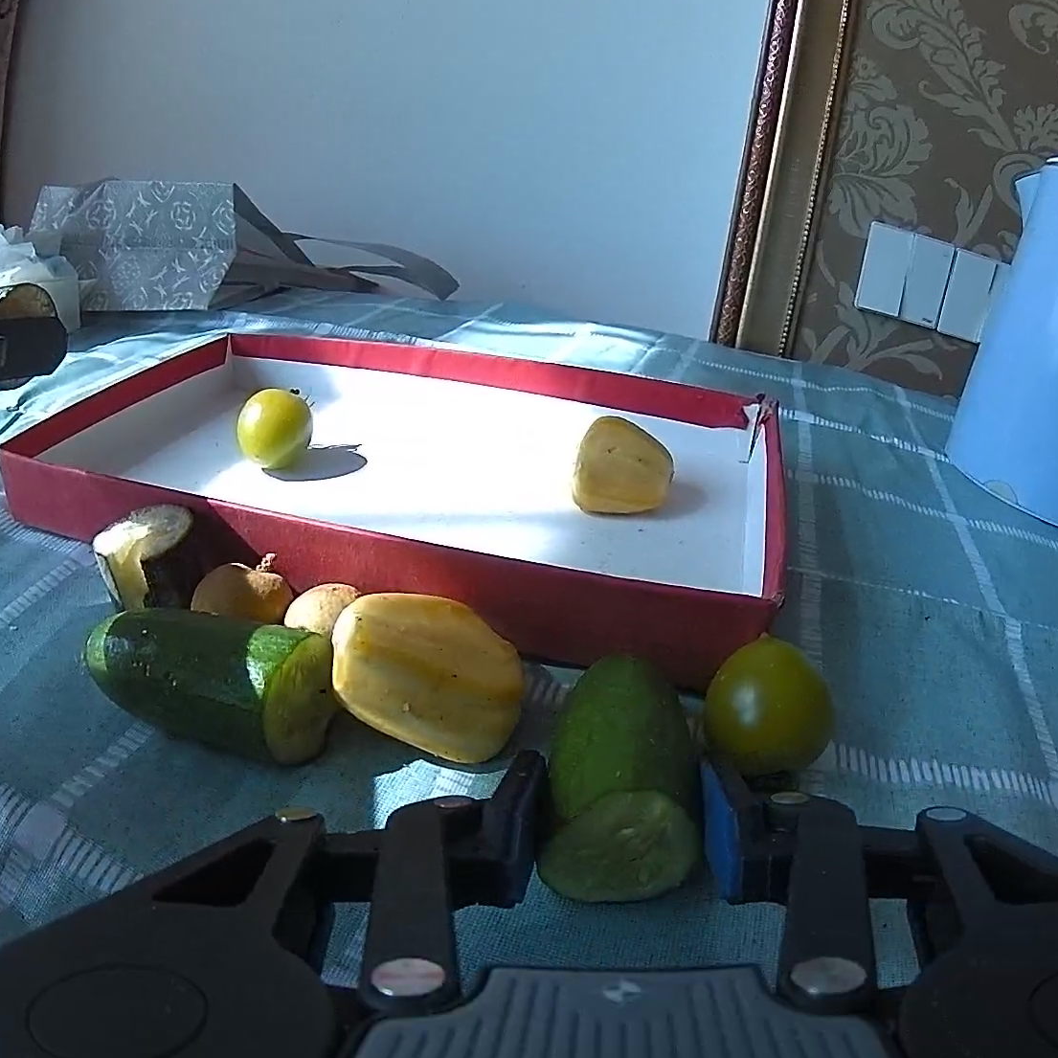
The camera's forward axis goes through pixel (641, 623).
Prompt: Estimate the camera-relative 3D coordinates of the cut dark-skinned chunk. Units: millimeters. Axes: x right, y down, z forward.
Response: (-141, -13, 179)

